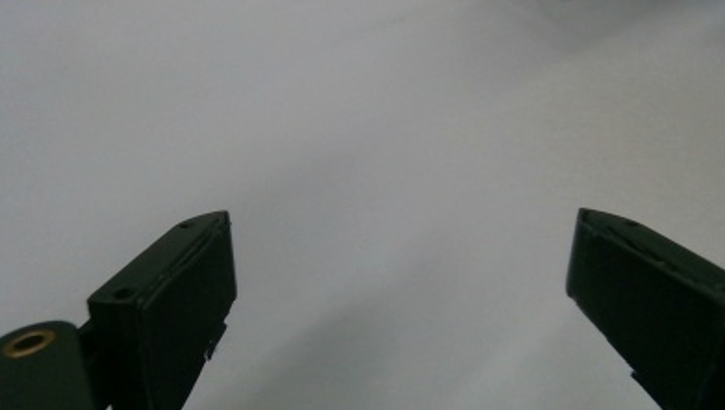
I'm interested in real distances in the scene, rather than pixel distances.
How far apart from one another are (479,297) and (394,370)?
0.044 metres

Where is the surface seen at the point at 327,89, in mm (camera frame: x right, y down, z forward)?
(-20, -65, 229)

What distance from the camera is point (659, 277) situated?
6.9cm

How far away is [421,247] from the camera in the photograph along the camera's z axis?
0.550ft

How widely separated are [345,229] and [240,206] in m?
0.048

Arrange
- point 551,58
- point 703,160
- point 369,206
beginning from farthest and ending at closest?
point 551,58 > point 703,160 > point 369,206

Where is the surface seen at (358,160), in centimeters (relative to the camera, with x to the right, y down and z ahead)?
(-0.2, -2.2, 19.6)

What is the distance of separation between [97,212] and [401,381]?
14.3 cm

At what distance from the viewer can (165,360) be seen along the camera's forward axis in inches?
2.61

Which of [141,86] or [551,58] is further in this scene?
[551,58]

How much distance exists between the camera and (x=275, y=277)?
0.513 ft

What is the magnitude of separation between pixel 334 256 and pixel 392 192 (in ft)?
0.141

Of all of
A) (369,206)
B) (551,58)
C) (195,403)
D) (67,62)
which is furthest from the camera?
(551,58)

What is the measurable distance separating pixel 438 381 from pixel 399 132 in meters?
0.123

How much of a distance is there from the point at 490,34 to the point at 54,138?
26.5 centimetres

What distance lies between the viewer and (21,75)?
0.223m

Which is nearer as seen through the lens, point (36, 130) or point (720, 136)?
point (36, 130)

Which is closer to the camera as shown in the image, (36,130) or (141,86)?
(36,130)

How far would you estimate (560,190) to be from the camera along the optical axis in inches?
7.53

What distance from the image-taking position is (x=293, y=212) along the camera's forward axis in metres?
0.176

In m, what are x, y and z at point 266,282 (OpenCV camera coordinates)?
(-0.037, 0.030, 0.155)

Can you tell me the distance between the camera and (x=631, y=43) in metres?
0.277

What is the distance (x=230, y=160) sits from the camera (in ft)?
0.631
